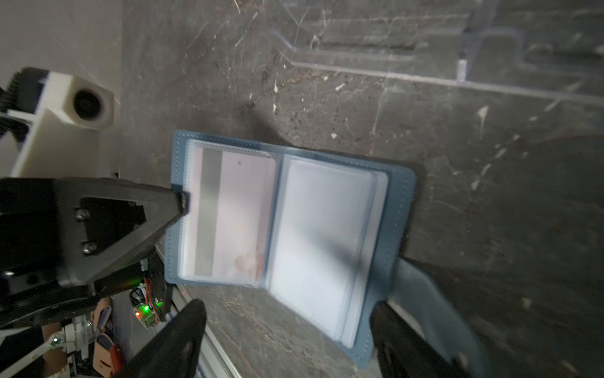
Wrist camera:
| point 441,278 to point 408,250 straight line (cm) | 1.6 |
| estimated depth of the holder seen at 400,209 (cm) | 10.1 |
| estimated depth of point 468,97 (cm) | 8.7 |
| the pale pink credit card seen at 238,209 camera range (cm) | 14.6 |
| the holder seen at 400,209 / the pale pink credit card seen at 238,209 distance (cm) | 9.9 |
